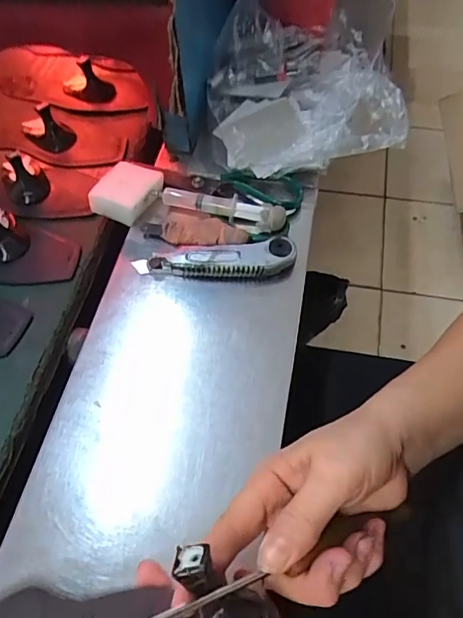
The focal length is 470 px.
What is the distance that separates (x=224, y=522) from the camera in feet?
0.81

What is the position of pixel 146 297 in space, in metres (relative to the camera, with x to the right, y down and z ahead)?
(-0.086, -0.012, 0.477)

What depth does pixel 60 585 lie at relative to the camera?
1.094 ft

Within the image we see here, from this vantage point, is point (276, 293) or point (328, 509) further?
point (276, 293)

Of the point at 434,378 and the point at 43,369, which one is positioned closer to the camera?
the point at 434,378

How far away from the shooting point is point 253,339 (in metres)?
0.45

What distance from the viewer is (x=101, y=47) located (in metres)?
0.50

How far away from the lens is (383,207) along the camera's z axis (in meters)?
1.68

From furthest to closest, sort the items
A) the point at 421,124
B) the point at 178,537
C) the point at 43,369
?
the point at 421,124 → the point at 43,369 → the point at 178,537

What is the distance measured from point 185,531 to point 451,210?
1.61m

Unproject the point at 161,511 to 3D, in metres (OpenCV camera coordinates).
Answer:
(-0.055, 0.157, 0.363)

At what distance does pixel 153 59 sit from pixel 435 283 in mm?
1229

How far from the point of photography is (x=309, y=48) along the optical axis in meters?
0.64

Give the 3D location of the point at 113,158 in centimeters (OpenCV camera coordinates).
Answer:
(-15.3, -19.5, 61.6)

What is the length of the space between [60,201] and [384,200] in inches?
53.05

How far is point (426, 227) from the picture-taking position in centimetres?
160.3

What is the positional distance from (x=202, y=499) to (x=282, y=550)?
0.15m

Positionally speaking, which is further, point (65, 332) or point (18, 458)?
point (65, 332)

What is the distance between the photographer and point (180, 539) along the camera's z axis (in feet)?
1.17

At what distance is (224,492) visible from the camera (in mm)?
378

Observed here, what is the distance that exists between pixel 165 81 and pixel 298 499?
0.45 metres

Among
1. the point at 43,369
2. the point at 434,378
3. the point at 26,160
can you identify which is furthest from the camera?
the point at 26,160

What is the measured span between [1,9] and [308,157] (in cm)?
35.3
